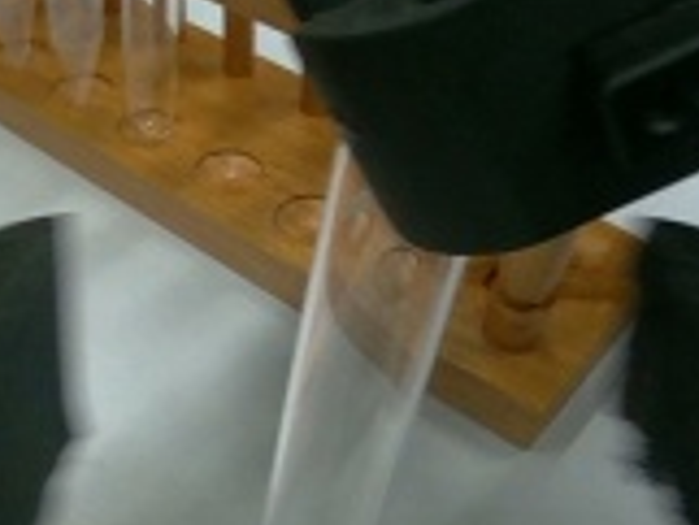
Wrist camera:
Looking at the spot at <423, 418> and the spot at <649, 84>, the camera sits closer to the spot at <649, 84>.
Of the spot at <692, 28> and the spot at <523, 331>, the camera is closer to the spot at <692, 28>.
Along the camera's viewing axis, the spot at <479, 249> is 8 centimeters out.
